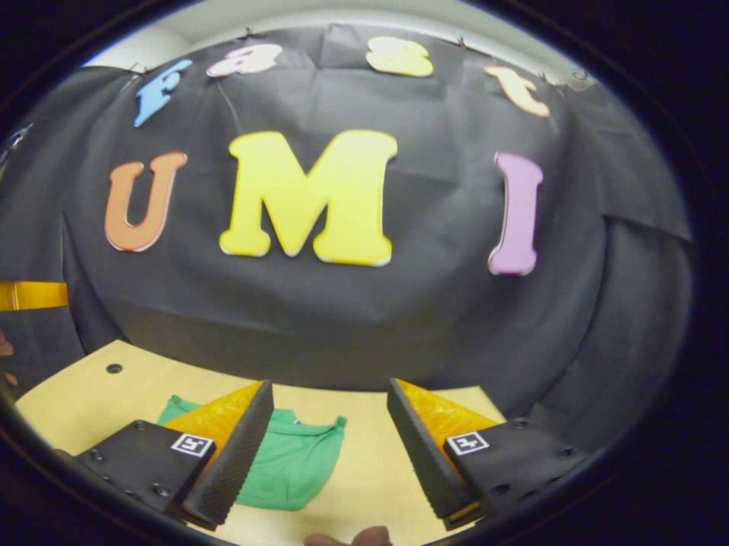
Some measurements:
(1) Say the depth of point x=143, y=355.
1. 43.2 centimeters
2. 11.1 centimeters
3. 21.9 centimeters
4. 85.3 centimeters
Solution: 1
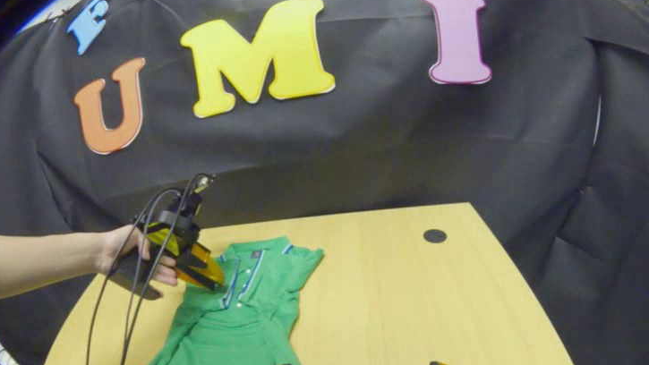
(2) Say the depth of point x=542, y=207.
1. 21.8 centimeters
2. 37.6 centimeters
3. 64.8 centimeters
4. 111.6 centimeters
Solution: 3
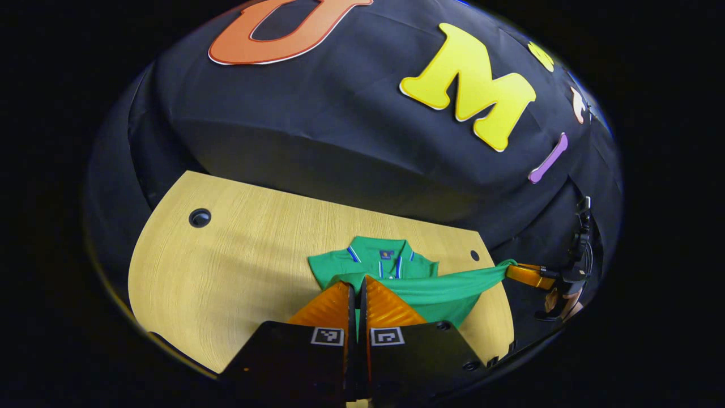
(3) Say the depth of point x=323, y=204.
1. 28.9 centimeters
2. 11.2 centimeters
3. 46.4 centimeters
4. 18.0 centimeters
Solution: 3
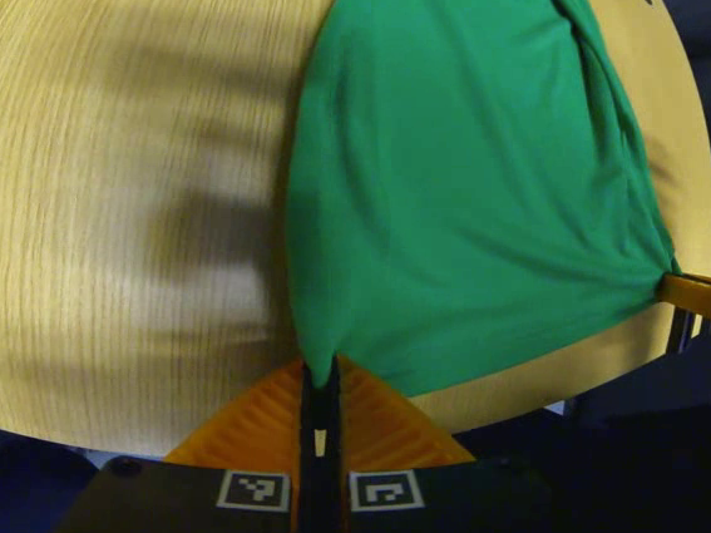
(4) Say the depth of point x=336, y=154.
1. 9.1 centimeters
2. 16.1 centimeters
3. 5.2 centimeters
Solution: 2
